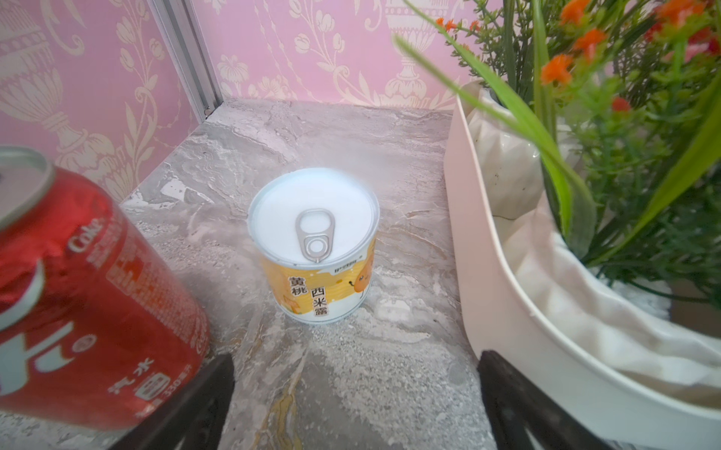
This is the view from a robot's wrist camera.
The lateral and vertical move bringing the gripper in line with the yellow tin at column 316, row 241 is 22mm to the left and 19mm up.
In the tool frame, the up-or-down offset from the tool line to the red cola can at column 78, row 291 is 36mm up.
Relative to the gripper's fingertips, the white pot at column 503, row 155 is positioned 111mm to the right, 43mm up and 130mm forward.
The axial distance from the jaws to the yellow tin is 52mm.
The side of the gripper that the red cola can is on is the left.
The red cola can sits 76mm from the camera.
